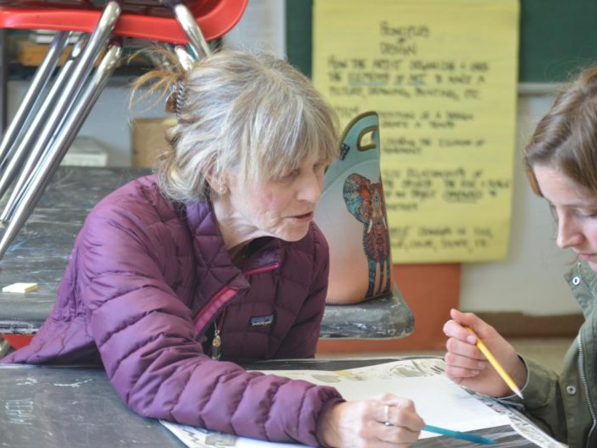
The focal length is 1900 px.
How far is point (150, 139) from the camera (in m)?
4.440
